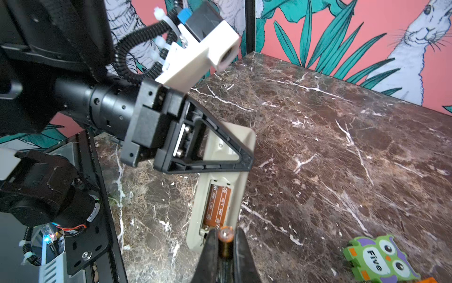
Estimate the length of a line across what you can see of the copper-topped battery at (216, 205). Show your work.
Actual span ≈ 2.1 cm
Edges: (207, 204), (227, 208)
Apparent span = √((227 − 207)² + (208 − 204)²) = 20 px
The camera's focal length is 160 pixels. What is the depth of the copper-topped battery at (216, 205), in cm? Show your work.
Depth = focal length × actual span ÷ apparent span = 160 × 2.1 ÷ 20 = 16.8 cm
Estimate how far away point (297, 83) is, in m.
0.522
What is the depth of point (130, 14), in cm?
44.8
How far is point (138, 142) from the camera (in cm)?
11.9
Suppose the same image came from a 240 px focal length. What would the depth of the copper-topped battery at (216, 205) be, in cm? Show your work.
Depth = focal length × actual span ÷ apparent span = 240 × 2.1 ÷ 20 = 25.2 cm
